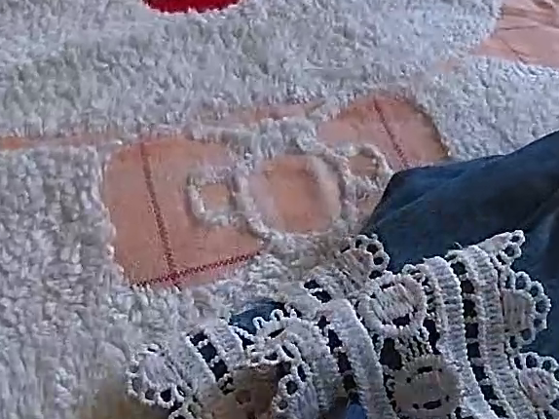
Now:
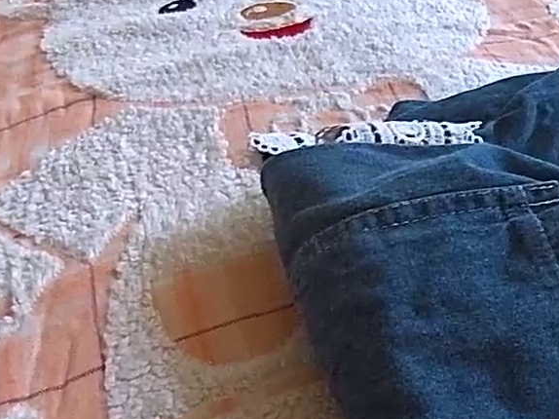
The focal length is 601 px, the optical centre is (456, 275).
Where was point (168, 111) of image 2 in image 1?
[19, 157]
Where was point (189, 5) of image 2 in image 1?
out of view
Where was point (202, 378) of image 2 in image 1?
out of view
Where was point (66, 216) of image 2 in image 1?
out of view
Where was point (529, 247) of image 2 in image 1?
out of view
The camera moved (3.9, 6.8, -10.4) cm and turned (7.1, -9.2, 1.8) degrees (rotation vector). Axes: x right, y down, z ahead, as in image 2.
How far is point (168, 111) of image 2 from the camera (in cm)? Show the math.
Match in image 1: (19, 157)
Lens distortion: too large to triangulate
Depth by eye: about 25.9 cm
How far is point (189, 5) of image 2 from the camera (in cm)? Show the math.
Match in image 1: out of view, so can't triangulate
Depth by eye: about 32.4 cm
